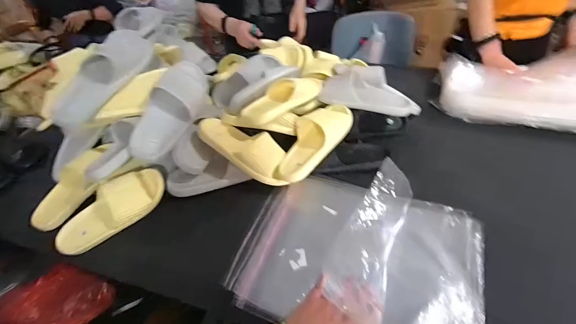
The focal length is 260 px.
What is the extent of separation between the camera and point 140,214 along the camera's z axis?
23.70 inches

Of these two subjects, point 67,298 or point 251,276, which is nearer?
point 251,276

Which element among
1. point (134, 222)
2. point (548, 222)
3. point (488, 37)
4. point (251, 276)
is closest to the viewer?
point (251, 276)

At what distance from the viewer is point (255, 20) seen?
3.645 ft

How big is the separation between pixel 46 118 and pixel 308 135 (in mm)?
735

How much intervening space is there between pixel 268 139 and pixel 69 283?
597 mm

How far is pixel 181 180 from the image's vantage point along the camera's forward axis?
2.130 ft

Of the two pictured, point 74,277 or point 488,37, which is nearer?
point 74,277

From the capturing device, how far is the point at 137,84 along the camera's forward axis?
2.197 ft

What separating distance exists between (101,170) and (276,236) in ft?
1.322

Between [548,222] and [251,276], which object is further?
[548,222]

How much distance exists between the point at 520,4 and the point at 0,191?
1.720 meters

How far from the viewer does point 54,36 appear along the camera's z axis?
172.7 centimetres

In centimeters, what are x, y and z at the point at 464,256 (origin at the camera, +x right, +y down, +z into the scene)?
(32.0, 17.1, 47.8)

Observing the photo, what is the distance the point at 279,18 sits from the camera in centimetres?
114.0

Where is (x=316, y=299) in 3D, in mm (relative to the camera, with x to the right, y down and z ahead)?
(49, 233, 447)

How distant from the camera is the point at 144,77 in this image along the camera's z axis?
663 mm

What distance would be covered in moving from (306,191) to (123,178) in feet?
1.377

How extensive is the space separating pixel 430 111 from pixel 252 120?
2.068 ft

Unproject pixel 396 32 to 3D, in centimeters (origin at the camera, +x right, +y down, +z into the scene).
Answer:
(59.7, -71.6, 146.3)

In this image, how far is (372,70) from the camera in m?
0.774

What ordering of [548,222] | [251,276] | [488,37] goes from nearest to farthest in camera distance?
[251,276] < [548,222] < [488,37]

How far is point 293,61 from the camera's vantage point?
871 mm
